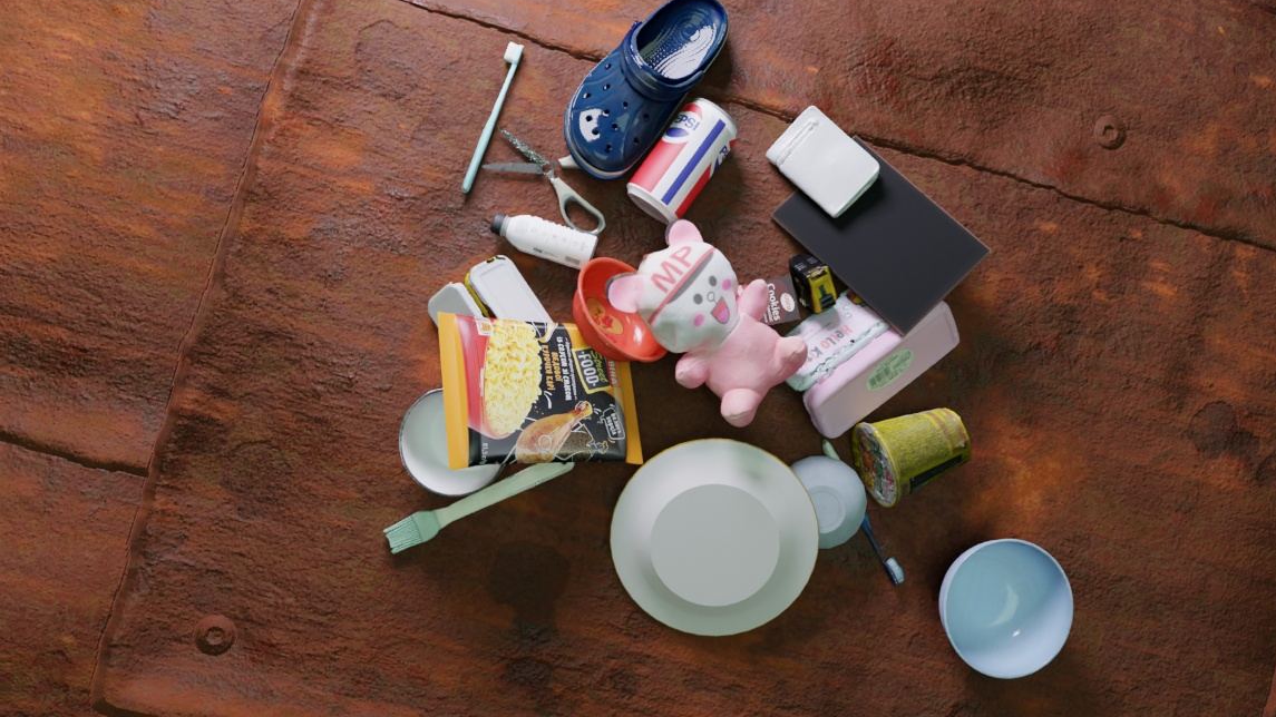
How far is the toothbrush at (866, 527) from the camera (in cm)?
117.2
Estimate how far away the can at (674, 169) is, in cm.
114.3
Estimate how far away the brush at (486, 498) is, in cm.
112.2
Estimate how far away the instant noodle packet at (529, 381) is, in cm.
106.9
